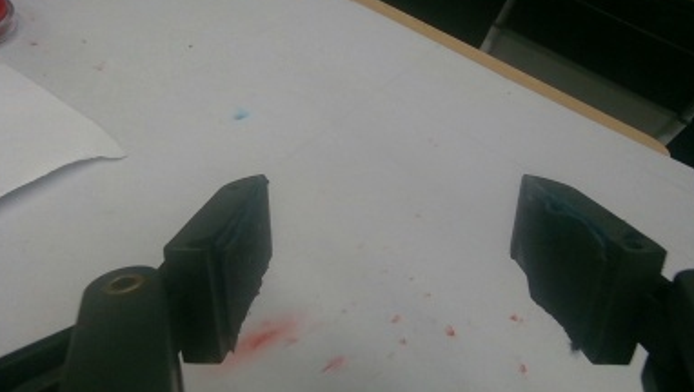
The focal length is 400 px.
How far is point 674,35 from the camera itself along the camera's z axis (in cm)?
129.8

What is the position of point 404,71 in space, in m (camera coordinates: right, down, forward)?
(0.054, -0.115, 0.362)

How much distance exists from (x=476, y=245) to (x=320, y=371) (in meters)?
0.119

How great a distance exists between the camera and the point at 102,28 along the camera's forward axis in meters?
0.287

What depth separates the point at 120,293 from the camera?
64mm

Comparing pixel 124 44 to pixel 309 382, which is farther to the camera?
pixel 124 44

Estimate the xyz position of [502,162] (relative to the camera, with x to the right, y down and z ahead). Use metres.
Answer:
(0.120, -0.026, 0.300)

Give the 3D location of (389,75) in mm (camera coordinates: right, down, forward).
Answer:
(39, -108, 351)

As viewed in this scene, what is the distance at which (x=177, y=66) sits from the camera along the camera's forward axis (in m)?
0.278

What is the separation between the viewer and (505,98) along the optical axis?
0.383 metres

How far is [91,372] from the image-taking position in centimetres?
4.9

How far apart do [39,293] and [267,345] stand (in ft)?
0.287

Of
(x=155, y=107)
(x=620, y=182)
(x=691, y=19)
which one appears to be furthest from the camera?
(x=691, y=19)

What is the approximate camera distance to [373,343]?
0.171 metres

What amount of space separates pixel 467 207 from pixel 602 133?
0.240m

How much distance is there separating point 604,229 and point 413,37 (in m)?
0.401

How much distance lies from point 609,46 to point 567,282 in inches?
67.60

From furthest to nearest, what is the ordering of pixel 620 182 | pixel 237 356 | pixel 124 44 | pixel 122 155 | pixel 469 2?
pixel 469 2
pixel 620 182
pixel 124 44
pixel 122 155
pixel 237 356

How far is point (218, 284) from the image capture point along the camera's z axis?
7.1 centimetres

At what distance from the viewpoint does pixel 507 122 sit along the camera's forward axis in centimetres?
34.9

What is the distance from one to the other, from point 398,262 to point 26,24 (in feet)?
0.947

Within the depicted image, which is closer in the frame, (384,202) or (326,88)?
(384,202)

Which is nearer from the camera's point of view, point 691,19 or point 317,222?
point 317,222
